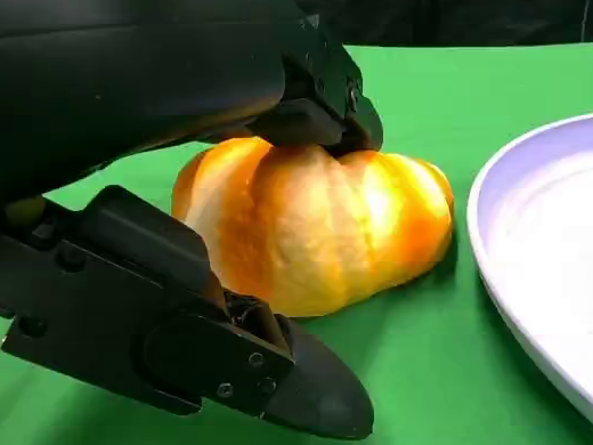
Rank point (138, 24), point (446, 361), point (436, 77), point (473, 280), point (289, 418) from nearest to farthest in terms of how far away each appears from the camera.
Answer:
point (138, 24) → point (289, 418) → point (446, 361) → point (473, 280) → point (436, 77)

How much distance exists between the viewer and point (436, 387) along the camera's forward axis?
4.85 inches

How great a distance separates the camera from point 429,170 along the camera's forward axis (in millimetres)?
157

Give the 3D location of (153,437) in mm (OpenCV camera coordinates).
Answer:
(-38, 58, 119)

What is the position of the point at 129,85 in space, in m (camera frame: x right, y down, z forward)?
(-0.024, -0.020, 0.063)

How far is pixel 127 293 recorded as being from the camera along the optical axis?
7.7 centimetres

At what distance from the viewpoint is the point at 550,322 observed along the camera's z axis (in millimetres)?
135

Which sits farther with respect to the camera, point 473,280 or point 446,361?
point 473,280

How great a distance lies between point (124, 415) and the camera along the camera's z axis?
0.125 m

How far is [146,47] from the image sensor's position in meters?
0.065

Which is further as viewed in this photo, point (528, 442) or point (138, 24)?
point (528, 442)

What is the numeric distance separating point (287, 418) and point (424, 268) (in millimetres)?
80

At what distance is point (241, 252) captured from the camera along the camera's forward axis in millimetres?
137

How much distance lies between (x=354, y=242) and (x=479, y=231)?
48mm

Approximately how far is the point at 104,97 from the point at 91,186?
0.205 m

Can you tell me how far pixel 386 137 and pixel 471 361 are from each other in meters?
0.161

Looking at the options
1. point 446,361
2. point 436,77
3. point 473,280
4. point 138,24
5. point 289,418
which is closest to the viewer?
point 138,24

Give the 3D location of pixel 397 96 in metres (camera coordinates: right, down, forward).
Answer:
(0.071, -0.089, 0.318)

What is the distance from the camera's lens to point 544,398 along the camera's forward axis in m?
0.117

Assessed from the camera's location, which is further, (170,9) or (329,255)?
(329,255)

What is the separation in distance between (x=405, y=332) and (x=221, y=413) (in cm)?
6.0

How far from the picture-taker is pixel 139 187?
240mm

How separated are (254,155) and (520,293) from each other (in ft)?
0.317
